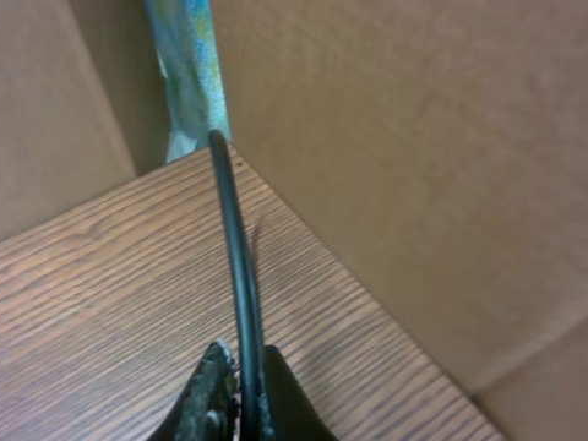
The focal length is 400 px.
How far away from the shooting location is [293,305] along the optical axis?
0.21 m

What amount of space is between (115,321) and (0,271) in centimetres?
8.7

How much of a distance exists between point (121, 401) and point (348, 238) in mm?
136

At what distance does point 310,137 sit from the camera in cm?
19.0

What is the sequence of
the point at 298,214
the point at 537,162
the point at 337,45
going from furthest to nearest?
the point at 298,214 → the point at 337,45 → the point at 537,162

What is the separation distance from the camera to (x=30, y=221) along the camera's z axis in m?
0.24

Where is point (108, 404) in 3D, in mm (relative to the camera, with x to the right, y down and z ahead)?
(-88, 87, 179)

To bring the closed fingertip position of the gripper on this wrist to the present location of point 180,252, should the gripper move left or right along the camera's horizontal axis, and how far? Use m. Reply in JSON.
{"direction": "left", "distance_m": 0.058}

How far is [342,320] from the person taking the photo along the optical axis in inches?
8.22

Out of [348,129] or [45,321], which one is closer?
[348,129]

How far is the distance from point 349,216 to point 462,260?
0.201ft

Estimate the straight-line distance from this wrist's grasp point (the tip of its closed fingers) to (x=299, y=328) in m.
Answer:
0.11

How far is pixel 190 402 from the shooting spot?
0.212 feet

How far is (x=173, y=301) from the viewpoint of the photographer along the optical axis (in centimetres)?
21.3

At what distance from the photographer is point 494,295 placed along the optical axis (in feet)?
0.46

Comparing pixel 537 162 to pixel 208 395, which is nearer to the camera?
pixel 208 395

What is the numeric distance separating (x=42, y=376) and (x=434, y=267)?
0.19 meters

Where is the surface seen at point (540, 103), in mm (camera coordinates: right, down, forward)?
(57, -27, 98)

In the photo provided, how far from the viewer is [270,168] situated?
247 millimetres

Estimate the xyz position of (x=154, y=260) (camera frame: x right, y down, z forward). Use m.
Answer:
(-0.083, 0.024, 0.229)

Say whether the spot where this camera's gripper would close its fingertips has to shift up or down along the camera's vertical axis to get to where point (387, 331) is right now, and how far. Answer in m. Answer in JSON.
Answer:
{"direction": "down", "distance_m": 0.021}

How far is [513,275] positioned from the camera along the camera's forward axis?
0.13 meters

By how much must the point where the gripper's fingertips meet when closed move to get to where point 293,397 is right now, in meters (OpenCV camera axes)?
(0.010, -0.005, -0.027)

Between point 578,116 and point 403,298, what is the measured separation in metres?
0.12

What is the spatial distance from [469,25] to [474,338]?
11.5 centimetres

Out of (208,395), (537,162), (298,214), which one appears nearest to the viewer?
(208,395)

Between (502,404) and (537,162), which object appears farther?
(502,404)
